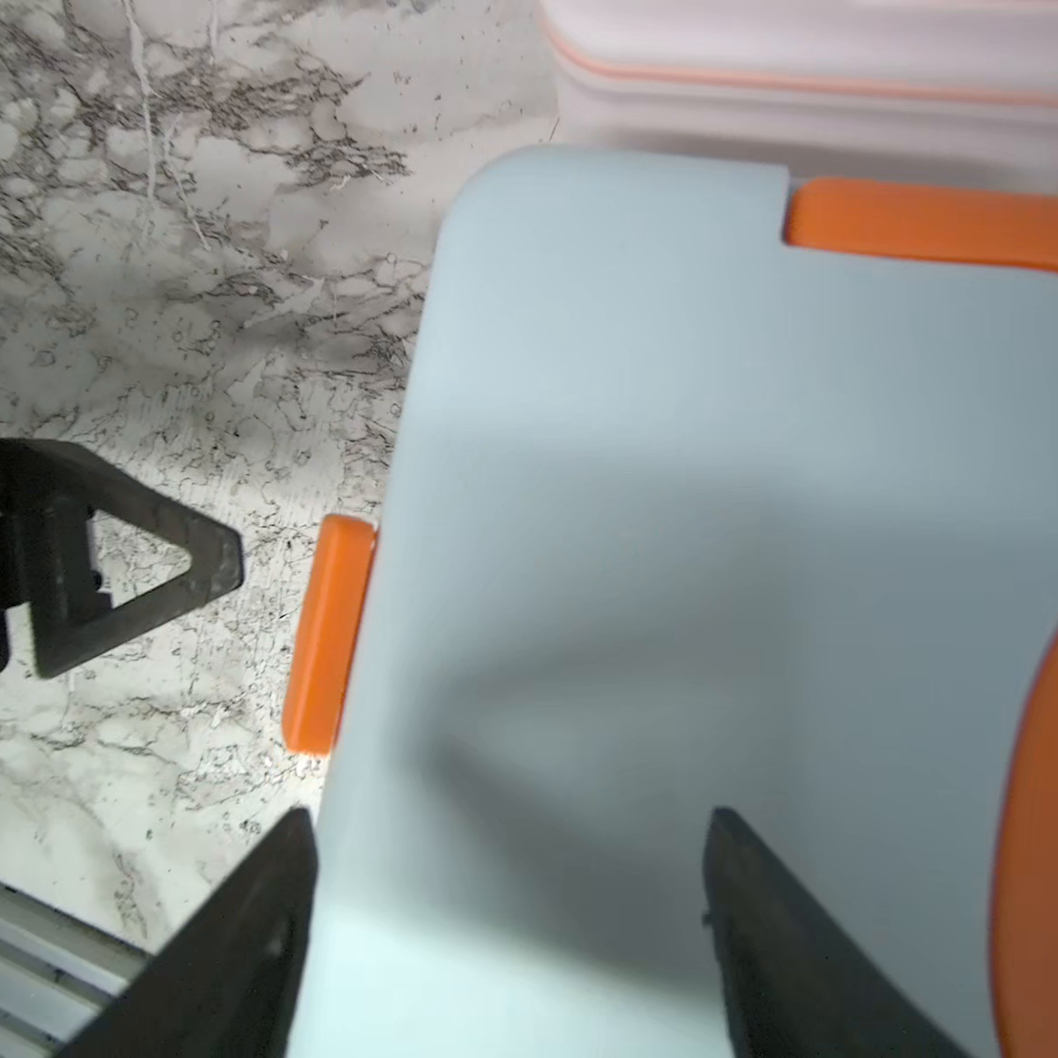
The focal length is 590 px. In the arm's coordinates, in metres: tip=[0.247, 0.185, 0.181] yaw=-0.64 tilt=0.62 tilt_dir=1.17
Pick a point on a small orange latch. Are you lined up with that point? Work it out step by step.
Small orange latch: pixel (325, 641)
Going straight down, the gripper lands at: (534, 808)
Error right in the picture ≈ -0.045 m
Error up in the picture ≈ 0.029 m
Picture right, in the arm's axes = (cos(yaw), sin(yaw)) = (cos(-0.64), sin(-0.64)) = (0.802, -0.597)
Picture up, in the arm's axes = (-sin(yaw), cos(yaw)) = (0.597, 0.802)
Move = error right × picture right + error up × picture up = -0.045 × (0.802, -0.597) + 0.029 × (0.597, 0.802) = (-0.019, 0.050) m
Target = tip + move = (0.247, 0.185) + (-0.019, 0.050) = (0.228, 0.235) m
Length of the move = √((-0.019)² + 0.050²) = 0.053 m
Lined up (within 0.02 m)? 0.053 ≥ 0.02, so no
